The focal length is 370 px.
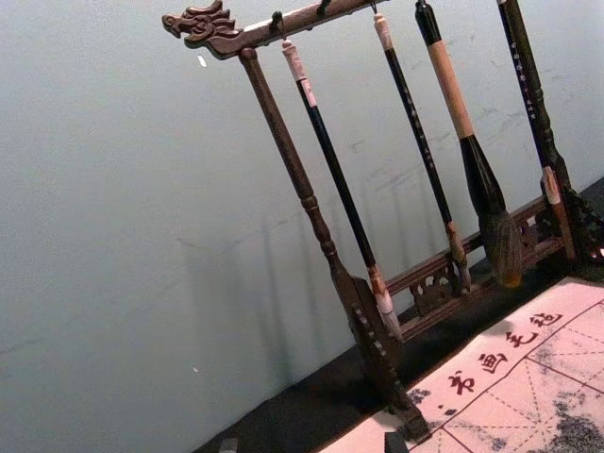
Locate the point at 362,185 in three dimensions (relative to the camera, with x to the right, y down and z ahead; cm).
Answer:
(6.6, -4.0, 41.6)

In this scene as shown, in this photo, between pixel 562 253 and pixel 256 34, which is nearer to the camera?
pixel 256 34

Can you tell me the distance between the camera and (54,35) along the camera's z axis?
31.5 centimetres

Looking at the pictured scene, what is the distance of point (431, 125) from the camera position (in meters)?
0.437

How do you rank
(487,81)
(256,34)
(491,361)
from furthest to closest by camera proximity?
(487,81) > (491,361) > (256,34)

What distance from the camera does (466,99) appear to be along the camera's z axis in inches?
17.59

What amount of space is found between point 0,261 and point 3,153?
0.093 m

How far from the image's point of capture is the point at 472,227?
1.486 feet

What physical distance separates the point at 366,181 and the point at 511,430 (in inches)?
10.30

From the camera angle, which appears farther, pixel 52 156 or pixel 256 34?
pixel 52 156

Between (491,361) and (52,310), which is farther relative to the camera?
(52,310)

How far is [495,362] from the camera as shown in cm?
28.2

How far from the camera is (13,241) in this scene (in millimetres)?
319

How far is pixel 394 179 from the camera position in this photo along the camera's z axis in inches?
16.80

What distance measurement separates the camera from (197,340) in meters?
0.374

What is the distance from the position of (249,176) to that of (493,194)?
8.72 inches

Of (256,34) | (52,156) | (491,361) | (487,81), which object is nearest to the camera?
(256,34)

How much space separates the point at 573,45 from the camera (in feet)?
1.604

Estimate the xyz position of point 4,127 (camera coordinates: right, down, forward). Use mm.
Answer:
(-252, -78, 310)

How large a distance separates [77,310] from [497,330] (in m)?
0.370

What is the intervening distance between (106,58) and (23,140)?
99mm

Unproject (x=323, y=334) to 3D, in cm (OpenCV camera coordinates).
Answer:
(2.2, 12.4, 40.7)

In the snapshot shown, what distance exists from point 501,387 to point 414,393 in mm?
62
